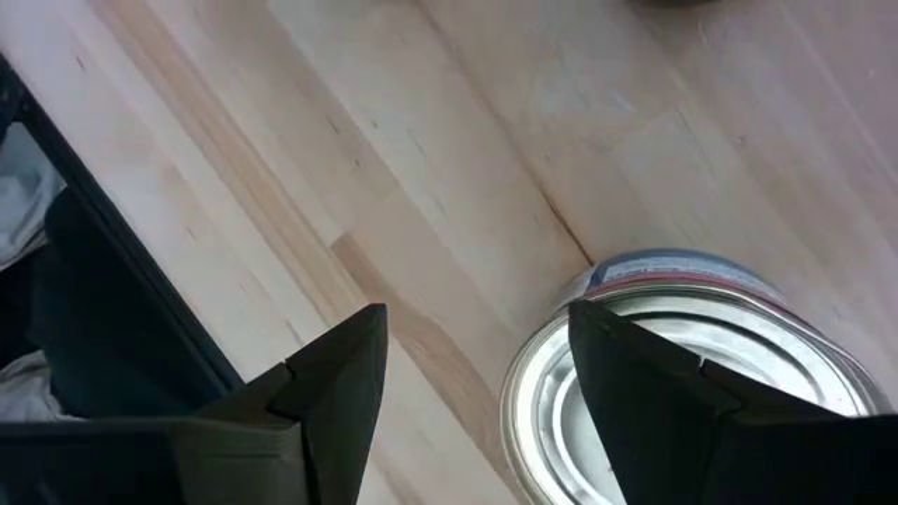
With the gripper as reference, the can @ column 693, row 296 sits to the right.
